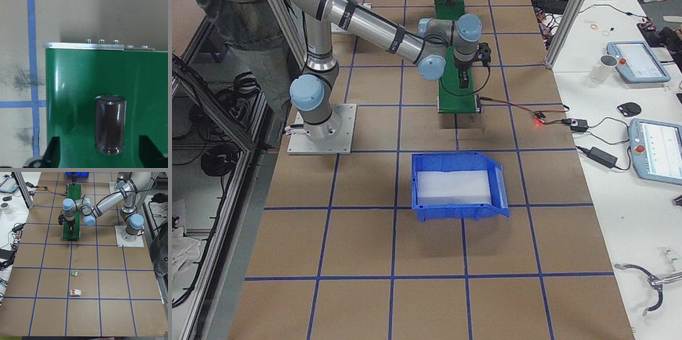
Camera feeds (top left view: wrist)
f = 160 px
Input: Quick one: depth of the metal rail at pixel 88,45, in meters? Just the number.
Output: 0.163
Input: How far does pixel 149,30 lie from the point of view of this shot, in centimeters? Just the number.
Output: 23.0
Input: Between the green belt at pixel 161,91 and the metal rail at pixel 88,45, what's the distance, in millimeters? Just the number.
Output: 95
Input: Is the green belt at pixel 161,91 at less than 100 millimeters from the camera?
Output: no
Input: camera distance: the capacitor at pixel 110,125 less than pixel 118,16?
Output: yes
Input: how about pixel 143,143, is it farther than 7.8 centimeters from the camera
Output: yes
